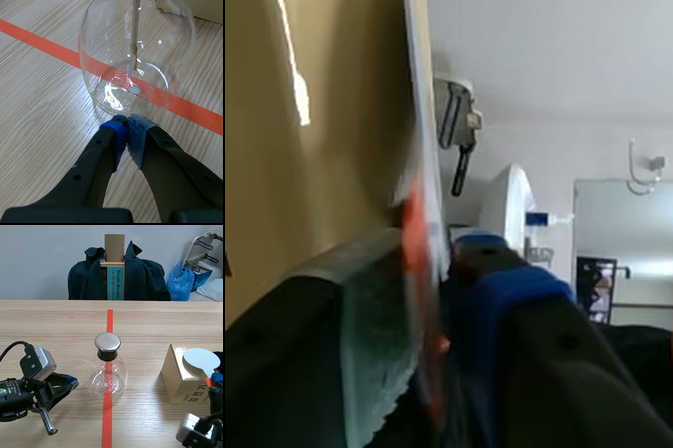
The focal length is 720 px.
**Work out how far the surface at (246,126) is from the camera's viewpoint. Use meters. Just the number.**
0.12

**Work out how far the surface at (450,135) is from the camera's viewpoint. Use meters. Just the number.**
2.14

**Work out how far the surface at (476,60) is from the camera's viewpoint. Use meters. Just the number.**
2.12

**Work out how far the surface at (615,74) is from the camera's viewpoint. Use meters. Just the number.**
2.11

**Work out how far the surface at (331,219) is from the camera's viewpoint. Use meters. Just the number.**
0.13

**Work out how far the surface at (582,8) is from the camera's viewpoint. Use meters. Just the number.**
1.77

